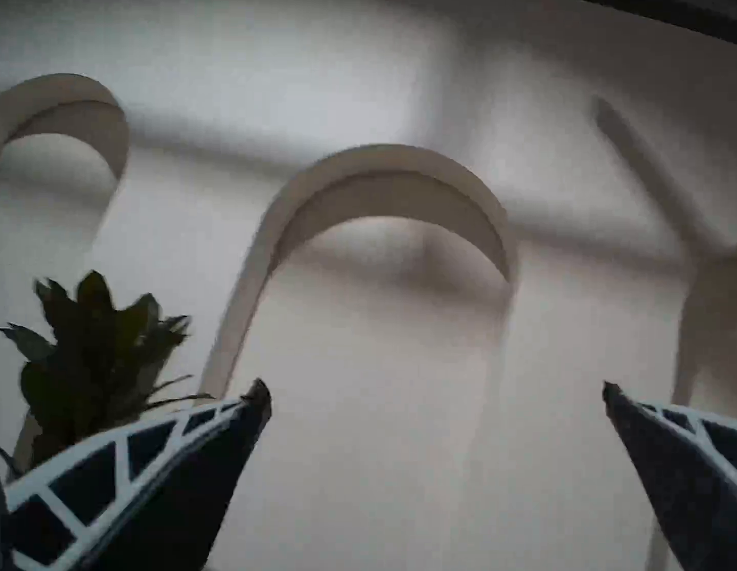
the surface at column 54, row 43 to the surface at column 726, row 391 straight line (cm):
272
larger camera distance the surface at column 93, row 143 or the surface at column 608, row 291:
surface at column 93, row 143
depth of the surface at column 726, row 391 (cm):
144
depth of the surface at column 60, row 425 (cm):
120
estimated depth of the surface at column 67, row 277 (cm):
174
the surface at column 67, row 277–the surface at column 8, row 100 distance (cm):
75
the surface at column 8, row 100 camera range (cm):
180
